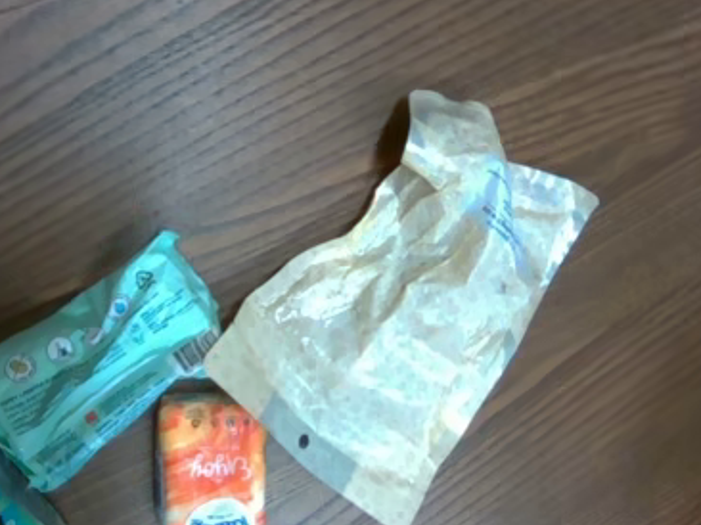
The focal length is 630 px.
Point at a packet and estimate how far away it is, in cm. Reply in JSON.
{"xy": [71, 380], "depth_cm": 28.3}
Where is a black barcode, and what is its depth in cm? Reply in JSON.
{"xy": [190, 355], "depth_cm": 30.0}
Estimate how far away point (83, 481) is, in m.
0.322
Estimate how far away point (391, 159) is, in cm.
34.1
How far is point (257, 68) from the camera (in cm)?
31.2
